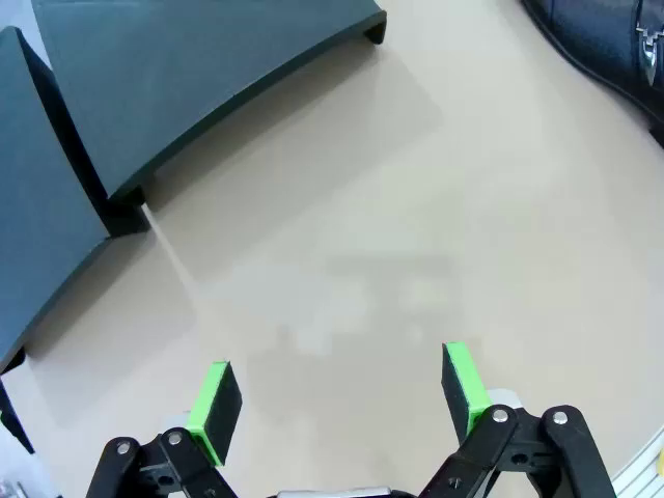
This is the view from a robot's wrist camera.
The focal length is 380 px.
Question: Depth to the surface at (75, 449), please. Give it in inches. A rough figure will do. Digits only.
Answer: 11

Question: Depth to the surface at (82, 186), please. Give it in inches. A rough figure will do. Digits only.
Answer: 8

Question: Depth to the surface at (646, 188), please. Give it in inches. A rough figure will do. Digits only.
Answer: 9

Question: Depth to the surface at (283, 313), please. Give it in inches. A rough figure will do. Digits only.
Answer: 10

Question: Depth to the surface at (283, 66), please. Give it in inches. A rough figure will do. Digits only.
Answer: 8

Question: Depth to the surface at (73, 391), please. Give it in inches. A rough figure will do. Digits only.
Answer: 11

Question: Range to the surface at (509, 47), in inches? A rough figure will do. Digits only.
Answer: 10

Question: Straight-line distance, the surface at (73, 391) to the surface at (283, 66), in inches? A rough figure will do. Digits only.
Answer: 13

